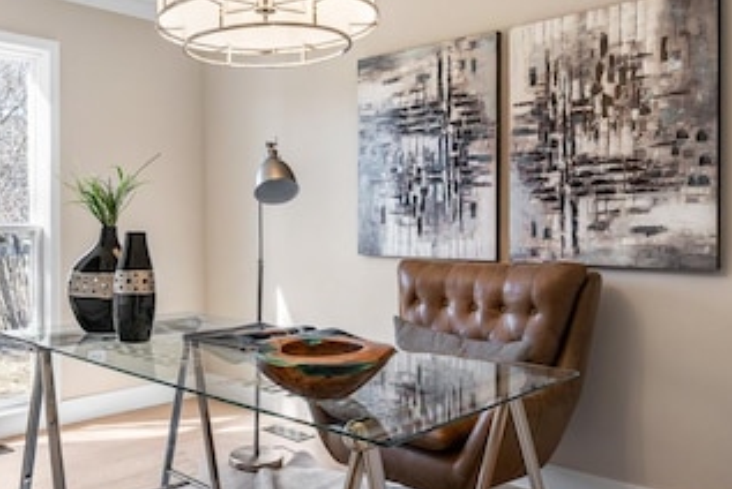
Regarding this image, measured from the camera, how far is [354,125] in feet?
12.3

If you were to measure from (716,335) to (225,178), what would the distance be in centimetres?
279

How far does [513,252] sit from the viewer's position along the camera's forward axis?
319 cm

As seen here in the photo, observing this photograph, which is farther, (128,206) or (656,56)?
(128,206)

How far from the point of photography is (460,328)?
9.79 feet

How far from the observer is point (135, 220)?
13.6 ft

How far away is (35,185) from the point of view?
3.70 metres

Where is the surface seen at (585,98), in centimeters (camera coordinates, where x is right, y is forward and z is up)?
(83, 298, 58)

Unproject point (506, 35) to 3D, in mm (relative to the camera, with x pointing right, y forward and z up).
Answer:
(585, 3231, 910)

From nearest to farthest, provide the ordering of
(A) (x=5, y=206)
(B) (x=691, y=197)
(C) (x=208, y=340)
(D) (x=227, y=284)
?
1. (C) (x=208, y=340)
2. (B) (x=691, y=197)
3. (A) (x=5, y=206)
4. (D) (x=227, y=284)

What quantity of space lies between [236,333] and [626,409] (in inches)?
62.7

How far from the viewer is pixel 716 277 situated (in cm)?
278

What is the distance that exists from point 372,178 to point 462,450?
162 centimetres

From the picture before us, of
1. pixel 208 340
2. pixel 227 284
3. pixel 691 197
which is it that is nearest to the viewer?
pixel 208 340

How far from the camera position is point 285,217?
407cm

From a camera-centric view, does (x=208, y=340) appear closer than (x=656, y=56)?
Yes

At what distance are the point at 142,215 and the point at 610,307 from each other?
2.61m

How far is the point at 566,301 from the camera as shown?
8.96 ft

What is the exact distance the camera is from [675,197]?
2.80 meters

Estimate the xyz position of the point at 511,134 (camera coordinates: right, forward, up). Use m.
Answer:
(0.59, 3.18, 0.47)

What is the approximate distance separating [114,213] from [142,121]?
6.34 feet

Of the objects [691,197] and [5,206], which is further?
[5,206]

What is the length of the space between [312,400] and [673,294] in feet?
6.01
